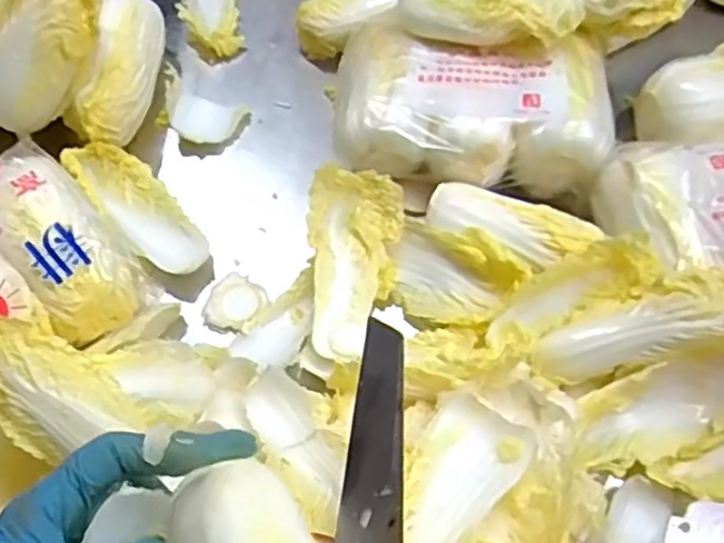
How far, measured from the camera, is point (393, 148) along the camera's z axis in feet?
1.705

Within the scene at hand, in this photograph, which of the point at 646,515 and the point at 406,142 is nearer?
the point at 646,515

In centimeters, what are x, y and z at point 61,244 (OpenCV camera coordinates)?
(-18.6, -1.7, 44.0)

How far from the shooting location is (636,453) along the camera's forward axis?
44.7 centimetres

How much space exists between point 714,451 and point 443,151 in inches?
9.99

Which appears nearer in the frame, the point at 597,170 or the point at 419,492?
the point at 419,492

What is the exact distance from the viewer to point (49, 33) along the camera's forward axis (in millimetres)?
493

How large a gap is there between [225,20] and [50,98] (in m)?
0.177

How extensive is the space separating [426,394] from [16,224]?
0.275 metres

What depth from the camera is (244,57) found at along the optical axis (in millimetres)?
628

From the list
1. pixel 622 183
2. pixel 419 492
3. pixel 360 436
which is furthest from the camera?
pixel 622 183

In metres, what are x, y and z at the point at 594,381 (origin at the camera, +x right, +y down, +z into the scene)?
(0.144, 0.069, 0.472)

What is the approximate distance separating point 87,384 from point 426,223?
0.249 meters

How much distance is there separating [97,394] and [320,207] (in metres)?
0.201

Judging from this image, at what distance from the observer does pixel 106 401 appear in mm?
369

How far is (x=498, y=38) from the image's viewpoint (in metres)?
0.524

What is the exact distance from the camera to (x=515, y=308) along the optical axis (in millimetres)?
468

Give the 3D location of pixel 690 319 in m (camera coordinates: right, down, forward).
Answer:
(0.188, 0.029, 0.445)

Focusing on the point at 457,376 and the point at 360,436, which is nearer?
the point at 360,436

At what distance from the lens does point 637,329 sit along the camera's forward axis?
0.453m

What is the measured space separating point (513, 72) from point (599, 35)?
0.095 m

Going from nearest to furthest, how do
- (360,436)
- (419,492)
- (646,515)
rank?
(360,436), (419,492), (646,515)

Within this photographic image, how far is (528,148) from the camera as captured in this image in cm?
51.6
